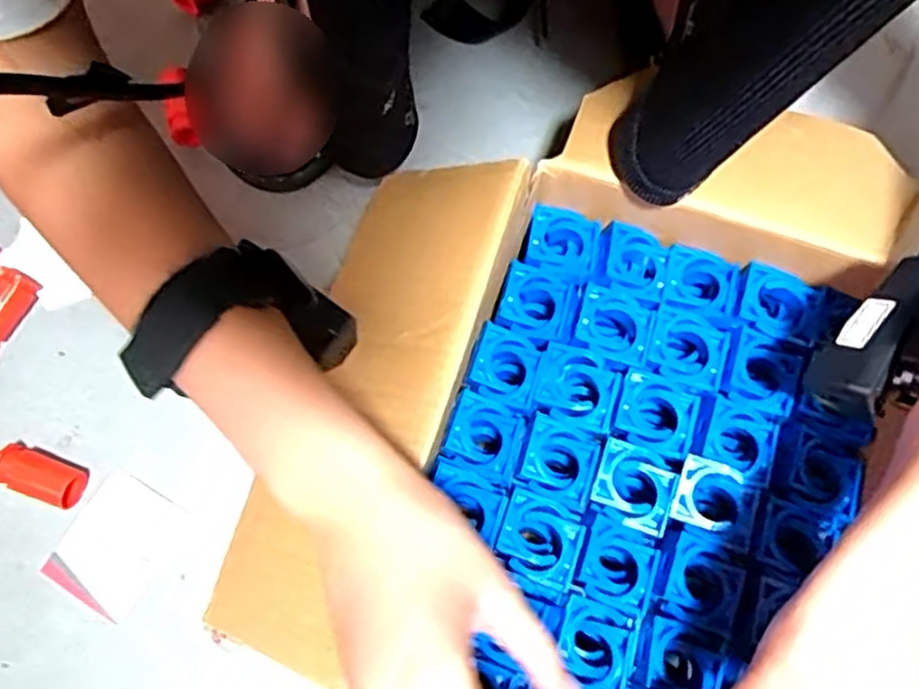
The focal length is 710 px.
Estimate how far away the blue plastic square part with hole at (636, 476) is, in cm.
36.5
